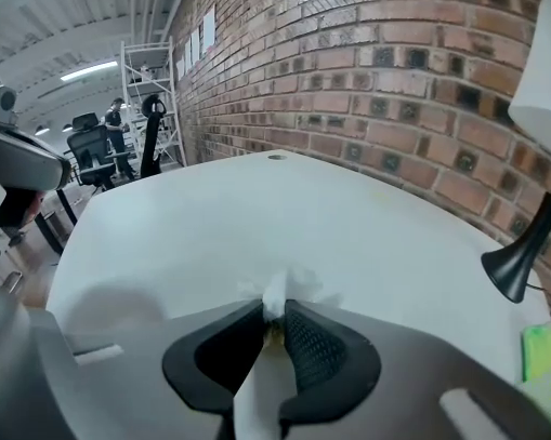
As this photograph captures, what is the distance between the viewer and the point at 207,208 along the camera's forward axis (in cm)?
23.2

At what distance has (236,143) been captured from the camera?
0.833 m

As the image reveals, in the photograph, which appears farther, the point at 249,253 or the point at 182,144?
the point at 182,144

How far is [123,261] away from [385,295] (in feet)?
0.880

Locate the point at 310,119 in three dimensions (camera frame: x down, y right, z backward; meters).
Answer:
(-0.306, 0.106, -0.445)

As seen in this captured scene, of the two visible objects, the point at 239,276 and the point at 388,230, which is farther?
the point at 388,230

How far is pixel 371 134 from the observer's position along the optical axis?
33.2 centimetres

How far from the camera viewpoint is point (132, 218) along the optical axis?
0.205 m

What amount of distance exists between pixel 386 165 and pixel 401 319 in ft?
1.151

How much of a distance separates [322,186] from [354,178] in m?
0.108

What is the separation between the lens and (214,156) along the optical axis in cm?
114.9

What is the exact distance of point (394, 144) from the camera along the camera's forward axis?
30.0 cm

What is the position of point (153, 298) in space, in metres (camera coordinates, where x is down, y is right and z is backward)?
(0.068, -0.105, -0.112)

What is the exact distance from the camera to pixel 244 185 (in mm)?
301

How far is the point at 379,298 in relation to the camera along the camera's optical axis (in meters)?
0.119

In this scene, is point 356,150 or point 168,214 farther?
point 356,150

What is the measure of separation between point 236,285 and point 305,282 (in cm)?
6.0

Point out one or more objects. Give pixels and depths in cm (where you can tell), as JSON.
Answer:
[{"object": "table", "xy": [249, 208], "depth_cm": 23.4}, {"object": "white tissue", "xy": [288, 285]}]
